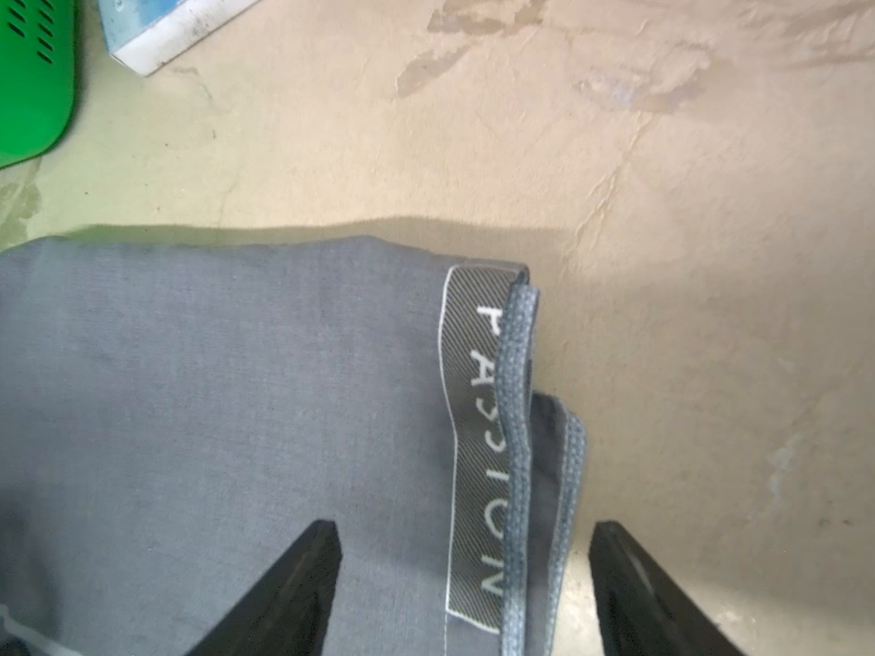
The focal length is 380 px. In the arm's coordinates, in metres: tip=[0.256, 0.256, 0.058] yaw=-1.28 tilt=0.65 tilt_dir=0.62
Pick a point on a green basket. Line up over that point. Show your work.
Green basket: at (18, 31)
Spot straight below the gripper: (489, 509)
Gap right in the picture: about -0.225 m
Gap up in the picture: about 0.195 m
Picture right, in the arm's axes = (cos(yaw), sin(yaw)) = (cos(-1.28), sin(-1.28)) = (0.287, -0.958)
Picture up, in the arm's axes = (-sin(yaw), cos(yaw)) = (0.958, 0.287)
Move = gap right * picture right + gap up * picture up = -0.225 * (0.287, -0.958) + 0.195 * (0.958, 0.287) = (0.122, 0.272) m
Goal = tip + move = (0.256, 0.256) + (0.122, 0.272) = (0.378, 0.528) m
Distance to move = sqrt(0.122^2 + 0.272^2) = 0.298 m
Lined up before the move (within 0.02 m)? 0.298 >= 0.02, so no
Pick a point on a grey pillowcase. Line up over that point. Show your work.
Grey pillowcase: at (193, 398)
Spot straight below the gripper: (489, 509)
Gap right in the picture: about -0.121 m
Gap up in the picture: about 0.033 m
Picture right, in the arm's axes = (cos(yaw), sin(yaw)) = (cos(-1.28), sin(-1.28)) = (0.287, -0.958)
Picture up, in the arm's axes = (-sin(yaw), cos(yaw)) = (0.958, 0.287)
Move = gap right * picture right + gap up * picture up = -0.121 * (0.287, -0.958) + 0.033 * (0.958, 0.287) = (-0.003, 0.125) m
Goal = tip + move = (0.256, 0.256) + (-0.003, 0.125) = (0.253, 0.381) m
Distance to move = sqrt((-0.003)^2 + 0.125^2) = 0.125 m
Lined up before the move (within 0.02 m)? 0.125 >= 0.02, so no
